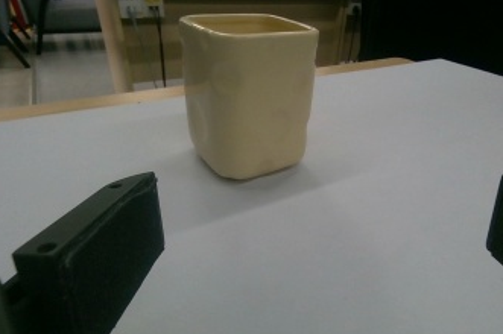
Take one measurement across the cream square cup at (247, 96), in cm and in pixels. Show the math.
True span ~ 9.7 cm
Edges: (186, 96), (312, 96)
Span in the image = 312 - 186 = 126 px
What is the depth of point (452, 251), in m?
0.217
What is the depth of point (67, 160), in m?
0.280
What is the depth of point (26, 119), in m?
0.339
